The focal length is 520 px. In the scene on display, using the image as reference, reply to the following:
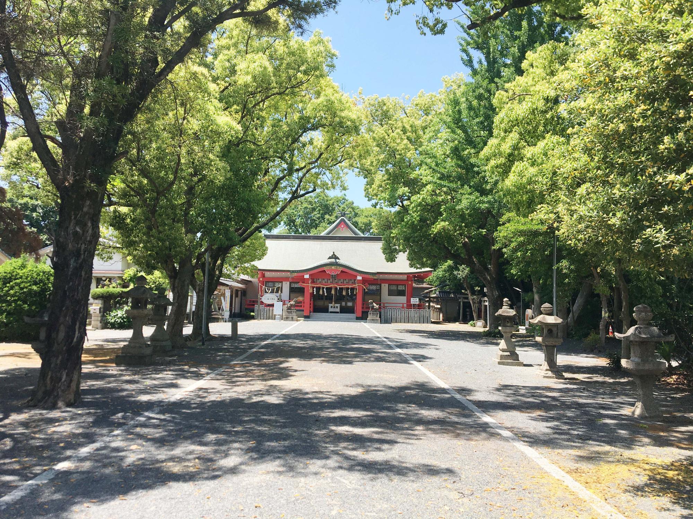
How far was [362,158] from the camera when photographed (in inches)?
855

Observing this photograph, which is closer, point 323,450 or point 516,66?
point 323,450

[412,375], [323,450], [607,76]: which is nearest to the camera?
[323,450]

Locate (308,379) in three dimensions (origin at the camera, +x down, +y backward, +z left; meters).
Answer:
(2.39, -10.48, 0.76)

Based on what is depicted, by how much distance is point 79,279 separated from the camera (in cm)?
751

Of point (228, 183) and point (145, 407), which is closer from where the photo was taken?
point (145, 407)

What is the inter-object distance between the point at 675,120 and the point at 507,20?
54.5 ft

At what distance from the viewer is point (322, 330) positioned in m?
26.3

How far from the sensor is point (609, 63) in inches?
274

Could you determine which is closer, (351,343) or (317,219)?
(351,343)

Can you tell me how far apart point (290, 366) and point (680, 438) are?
8.07 m

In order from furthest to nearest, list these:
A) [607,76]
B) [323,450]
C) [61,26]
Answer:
[61,26]
[607,76]
[323,450]

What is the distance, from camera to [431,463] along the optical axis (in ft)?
16.9

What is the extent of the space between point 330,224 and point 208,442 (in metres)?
65.9

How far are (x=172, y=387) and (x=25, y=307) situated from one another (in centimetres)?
788

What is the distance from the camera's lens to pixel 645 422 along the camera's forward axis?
727 centimetres

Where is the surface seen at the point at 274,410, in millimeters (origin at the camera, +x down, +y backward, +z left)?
(2155, -7492, 1022)

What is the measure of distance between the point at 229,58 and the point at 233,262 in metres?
11.3

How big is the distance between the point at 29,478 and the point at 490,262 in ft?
83.7

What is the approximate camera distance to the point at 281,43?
18141mm

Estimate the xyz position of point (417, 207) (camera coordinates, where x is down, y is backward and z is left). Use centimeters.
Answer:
(-233, -2327, -316)

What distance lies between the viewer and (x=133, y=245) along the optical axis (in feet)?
51.6

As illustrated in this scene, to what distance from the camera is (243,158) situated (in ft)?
50.2
